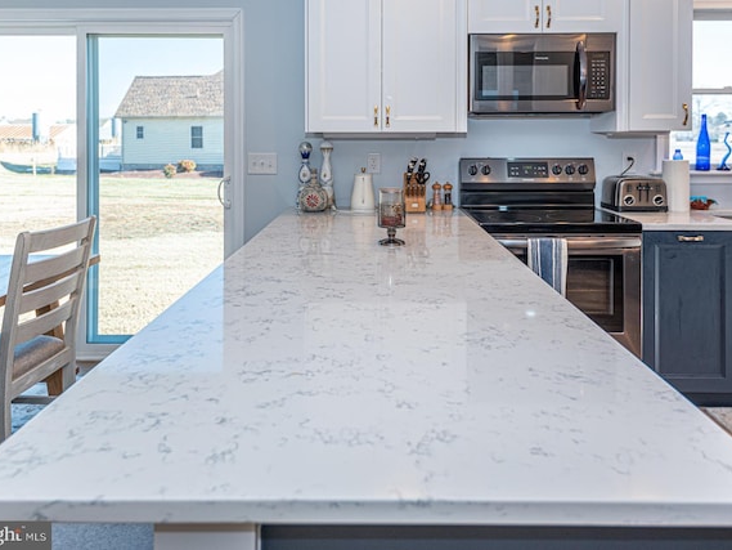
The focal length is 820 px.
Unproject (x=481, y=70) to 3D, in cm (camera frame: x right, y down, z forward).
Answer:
(53, -94, 374)

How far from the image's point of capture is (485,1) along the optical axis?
3.73 meters

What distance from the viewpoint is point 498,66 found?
3732 mm

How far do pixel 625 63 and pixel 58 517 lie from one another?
3.58 m

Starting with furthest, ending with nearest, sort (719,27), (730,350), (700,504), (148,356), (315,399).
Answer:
1. (719,27)
2. (730,350)
3. (148,356)
4. (315,399)
5. (700,504)

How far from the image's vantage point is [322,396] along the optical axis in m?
0.92

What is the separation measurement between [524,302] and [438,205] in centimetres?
253

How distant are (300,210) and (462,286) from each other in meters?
2.34

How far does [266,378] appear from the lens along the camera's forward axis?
1.00m

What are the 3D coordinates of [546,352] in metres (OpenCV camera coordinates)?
(0.25, 0.11, 1.12)

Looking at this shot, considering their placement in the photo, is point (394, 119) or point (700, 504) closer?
point (700, 504)

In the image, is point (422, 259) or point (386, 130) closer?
point (422, 259)

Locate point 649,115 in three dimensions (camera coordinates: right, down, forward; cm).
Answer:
(130, -73, 374)

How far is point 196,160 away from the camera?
429 centimetres

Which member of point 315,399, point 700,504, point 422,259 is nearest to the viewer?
point 700,504

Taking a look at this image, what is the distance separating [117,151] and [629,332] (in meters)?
2.70

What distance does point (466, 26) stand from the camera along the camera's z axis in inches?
147

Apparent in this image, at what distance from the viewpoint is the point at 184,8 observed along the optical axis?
13.6ft

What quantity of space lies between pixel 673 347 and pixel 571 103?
3.88ft

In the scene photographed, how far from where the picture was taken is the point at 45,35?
422 cm

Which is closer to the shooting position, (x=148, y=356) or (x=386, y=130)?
(x=148, y=356)

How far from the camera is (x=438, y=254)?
7.37 feet

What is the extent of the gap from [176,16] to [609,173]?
7.62 ft
